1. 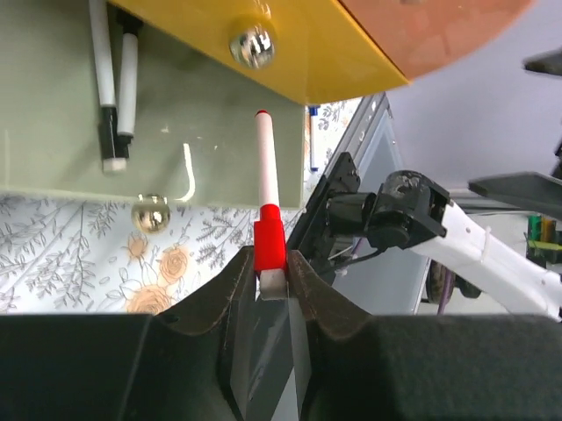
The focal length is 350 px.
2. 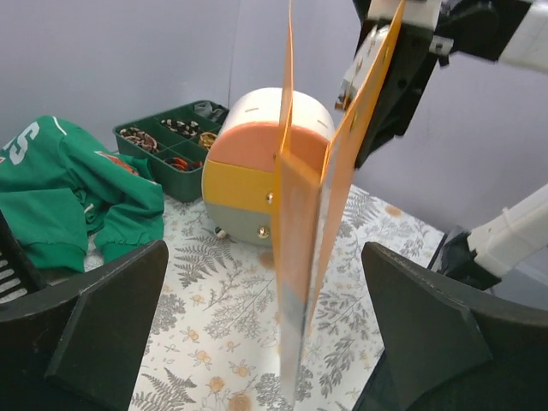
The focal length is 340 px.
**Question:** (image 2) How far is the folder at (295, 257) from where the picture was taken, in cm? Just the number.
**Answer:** 16.2

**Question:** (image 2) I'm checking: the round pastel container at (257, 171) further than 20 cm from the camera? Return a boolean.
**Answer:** True

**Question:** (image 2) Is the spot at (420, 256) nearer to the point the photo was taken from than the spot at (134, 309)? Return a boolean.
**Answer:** False

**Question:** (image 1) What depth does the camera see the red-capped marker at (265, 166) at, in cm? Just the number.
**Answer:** 16.9

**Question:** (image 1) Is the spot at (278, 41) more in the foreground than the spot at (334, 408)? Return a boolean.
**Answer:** False

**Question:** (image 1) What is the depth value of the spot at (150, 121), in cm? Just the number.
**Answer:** 24.5

